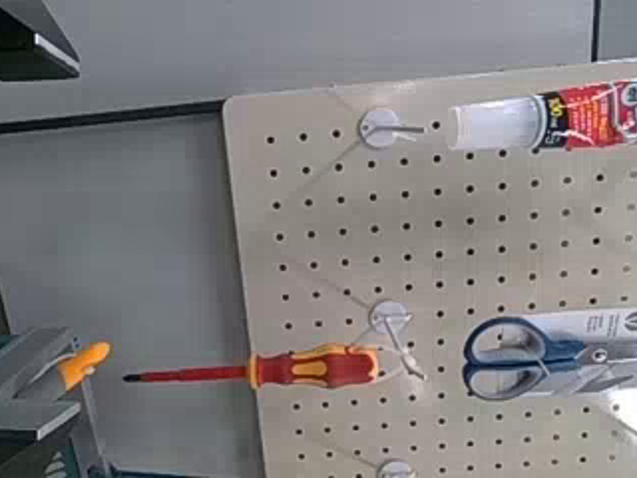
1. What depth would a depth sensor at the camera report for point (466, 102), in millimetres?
379
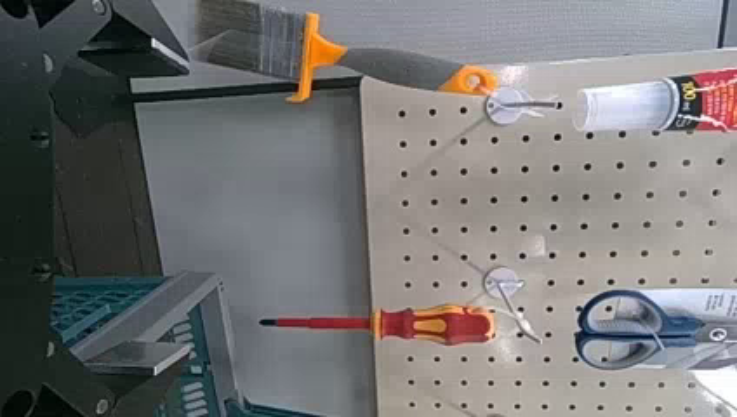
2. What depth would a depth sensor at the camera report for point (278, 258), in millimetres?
438
